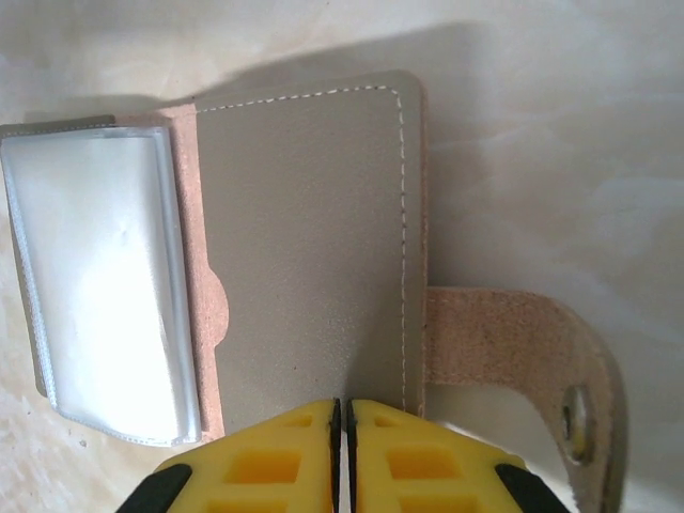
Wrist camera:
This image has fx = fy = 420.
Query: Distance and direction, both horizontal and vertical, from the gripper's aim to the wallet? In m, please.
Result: 0.009 m to the left, 0.048 m up
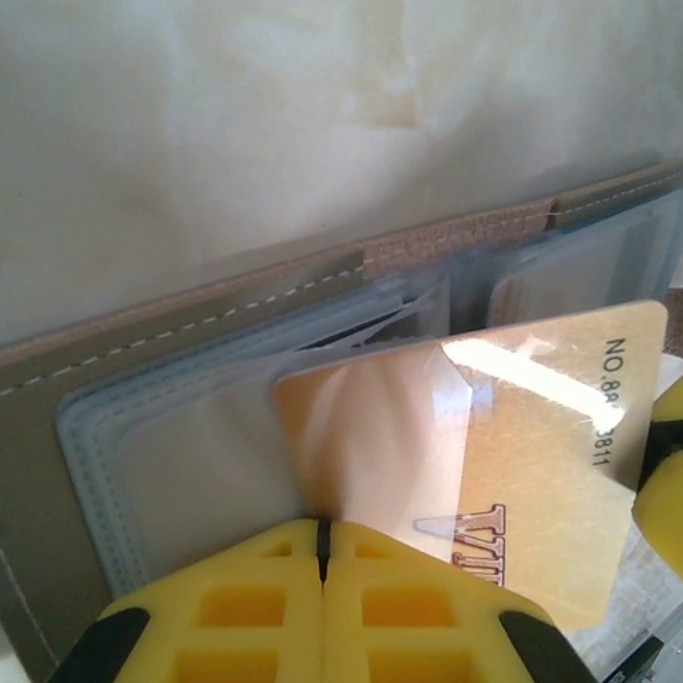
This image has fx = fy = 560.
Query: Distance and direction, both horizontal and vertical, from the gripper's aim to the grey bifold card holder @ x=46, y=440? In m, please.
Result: 0.032 m to the left, 0.034 m up
